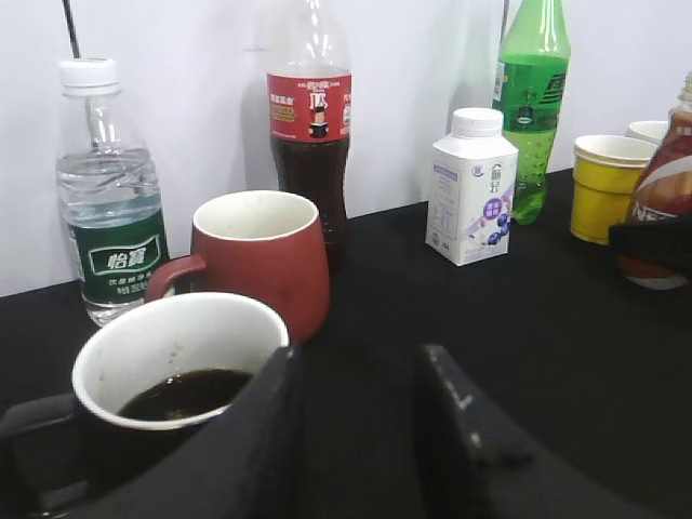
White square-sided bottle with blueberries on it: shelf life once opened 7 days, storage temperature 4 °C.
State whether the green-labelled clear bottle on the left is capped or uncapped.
capped
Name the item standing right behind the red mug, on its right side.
the red-labelled bottle of dark soda
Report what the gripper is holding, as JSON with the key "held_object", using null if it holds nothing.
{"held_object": null}
Checking: how far is the spot at (147, 363) from my camera right now in mm?
233
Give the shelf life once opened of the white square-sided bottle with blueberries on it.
7 days
Is the spot at (513, 220) farther from the camera than the yellow cup at (606, 184)?
yes
